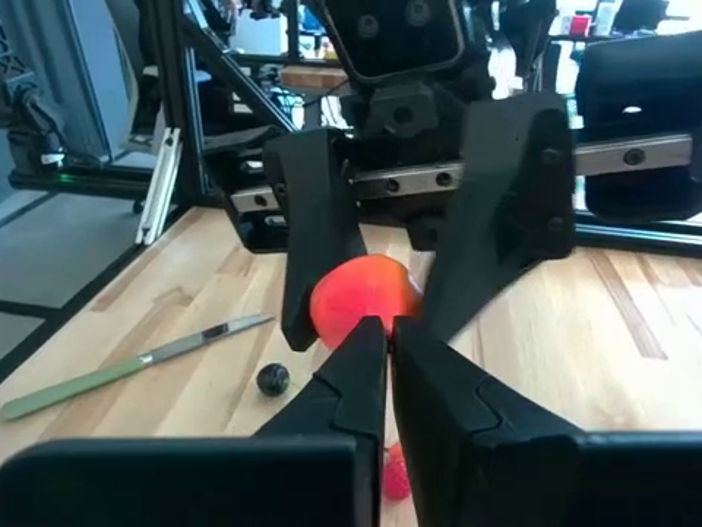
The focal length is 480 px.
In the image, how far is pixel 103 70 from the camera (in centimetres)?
296.6

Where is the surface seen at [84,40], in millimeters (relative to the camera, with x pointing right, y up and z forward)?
(-1589, 1328, 2804)

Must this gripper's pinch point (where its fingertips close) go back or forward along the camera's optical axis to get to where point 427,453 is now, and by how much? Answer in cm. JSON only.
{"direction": "back", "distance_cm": 3.5}

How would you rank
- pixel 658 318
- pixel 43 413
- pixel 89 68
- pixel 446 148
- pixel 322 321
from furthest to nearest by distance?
1. pixel 89 68
2. pixel 658 318
3. pixel 43 413
4. pixel 446 148
5. pixel 322 321

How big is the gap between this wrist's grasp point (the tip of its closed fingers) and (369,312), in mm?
10

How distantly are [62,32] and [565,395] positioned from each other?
10.805ft

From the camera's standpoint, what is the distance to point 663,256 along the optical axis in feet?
1.88

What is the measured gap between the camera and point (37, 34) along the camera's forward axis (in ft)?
8.52

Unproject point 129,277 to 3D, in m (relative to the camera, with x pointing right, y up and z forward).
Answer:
(-0.231, -0.014, 0.496)

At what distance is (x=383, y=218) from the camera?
19.8 cm

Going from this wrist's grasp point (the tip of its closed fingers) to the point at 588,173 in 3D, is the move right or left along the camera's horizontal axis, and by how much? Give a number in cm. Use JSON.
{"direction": "right", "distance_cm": 6.7}

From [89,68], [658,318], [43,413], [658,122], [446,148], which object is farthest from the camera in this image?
[89,68]

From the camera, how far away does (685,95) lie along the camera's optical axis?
0.14m

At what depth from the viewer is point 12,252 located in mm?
2138

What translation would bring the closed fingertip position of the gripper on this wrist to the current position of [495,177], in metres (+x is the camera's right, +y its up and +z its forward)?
(0.029, 0.042, 0.023)

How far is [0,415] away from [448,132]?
0.36 m

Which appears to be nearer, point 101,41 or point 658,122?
point 658,122

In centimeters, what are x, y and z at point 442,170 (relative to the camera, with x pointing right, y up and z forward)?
(3.3, 3.3, 17.1)

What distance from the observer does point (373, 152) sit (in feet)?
0.60

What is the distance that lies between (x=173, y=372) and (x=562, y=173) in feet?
1.10

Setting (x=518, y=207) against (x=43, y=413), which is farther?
(x=43, y=413)

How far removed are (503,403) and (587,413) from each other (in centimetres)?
34.8

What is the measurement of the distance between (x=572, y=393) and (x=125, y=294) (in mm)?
416

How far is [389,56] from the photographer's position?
6.75 inches

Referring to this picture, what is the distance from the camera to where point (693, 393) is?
382 millimetres

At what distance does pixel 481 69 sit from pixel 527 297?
0.36 meters

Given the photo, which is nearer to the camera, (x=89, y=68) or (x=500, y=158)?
(x=500, y=158)
